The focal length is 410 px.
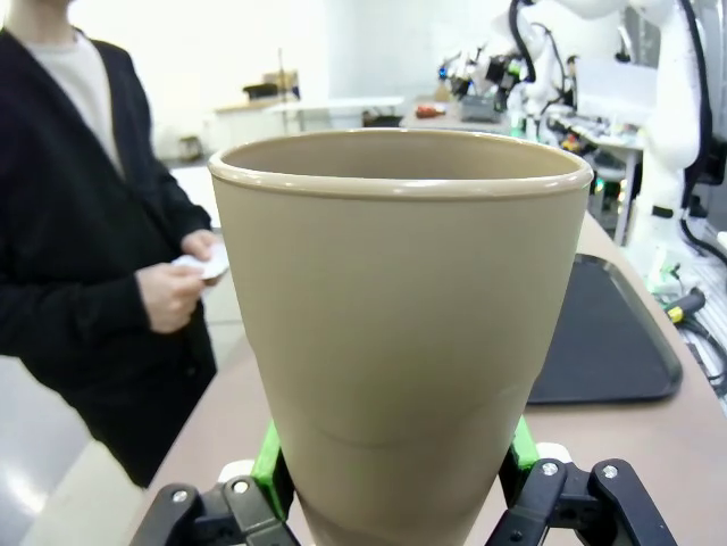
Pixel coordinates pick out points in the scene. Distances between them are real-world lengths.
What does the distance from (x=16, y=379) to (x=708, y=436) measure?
183.6 centimetres

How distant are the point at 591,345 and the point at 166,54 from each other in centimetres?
528.3

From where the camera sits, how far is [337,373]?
0.07 meters

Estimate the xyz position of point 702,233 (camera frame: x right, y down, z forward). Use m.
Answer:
(1.946, -0.257, 1.816)

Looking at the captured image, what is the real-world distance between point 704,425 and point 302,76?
3.84 meters

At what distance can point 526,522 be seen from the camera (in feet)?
0.25

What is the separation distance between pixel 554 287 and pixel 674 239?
3.254ft

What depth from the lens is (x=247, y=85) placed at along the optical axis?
431.4 centimetres

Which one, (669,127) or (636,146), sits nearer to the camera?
(669,127)

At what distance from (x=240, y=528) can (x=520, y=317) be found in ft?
0.25

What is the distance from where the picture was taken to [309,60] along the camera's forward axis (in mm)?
3370

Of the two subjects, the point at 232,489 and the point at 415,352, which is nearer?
the point at 415,352

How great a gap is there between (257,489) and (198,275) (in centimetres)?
46.8

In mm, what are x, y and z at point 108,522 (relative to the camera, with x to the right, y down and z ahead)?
(-889, 843, 1050)

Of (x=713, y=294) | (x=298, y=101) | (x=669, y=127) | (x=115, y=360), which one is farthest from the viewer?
(x=298, y=101)

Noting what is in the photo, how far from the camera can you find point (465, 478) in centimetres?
8.9

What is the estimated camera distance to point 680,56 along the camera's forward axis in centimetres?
57.0

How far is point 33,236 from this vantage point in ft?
1.31

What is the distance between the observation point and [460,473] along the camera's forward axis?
8.7cm

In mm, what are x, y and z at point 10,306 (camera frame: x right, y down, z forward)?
(-438, 35, 374)

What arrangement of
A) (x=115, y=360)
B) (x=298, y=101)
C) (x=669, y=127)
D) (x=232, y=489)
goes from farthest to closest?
1. (x=298, y=101)
2. (x=669, y=127)
3. (x=115, y=360)
4. (x=232, y=489)

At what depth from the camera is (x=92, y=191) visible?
18.19 inches

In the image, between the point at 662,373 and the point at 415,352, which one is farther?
the point at 662,373
